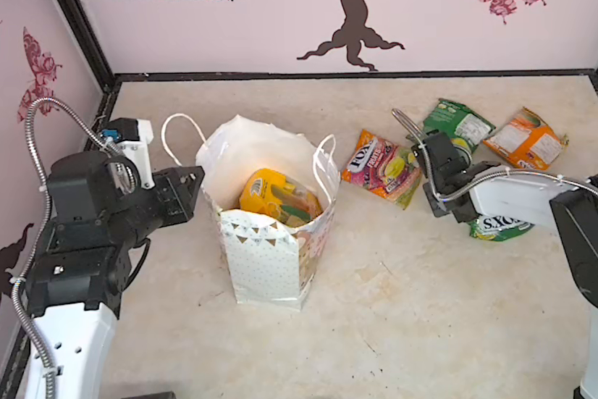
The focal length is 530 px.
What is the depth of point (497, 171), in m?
0.721
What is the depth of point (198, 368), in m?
0.832
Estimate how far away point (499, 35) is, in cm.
120.8
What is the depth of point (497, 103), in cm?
118.5
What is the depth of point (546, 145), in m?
1.067
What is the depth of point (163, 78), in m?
1.231
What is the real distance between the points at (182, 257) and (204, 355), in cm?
17.6
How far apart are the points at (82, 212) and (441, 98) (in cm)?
82.4
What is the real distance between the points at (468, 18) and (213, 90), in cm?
59.8
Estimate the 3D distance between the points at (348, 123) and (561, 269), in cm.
50.3
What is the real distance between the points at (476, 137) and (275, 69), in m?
0.500
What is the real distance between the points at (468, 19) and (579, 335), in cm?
67.3
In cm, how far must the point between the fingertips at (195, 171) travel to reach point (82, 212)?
22.3
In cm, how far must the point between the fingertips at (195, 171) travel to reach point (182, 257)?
27.1
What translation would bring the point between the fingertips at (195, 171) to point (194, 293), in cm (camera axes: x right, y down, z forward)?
-4.4, 22.3, 15.6
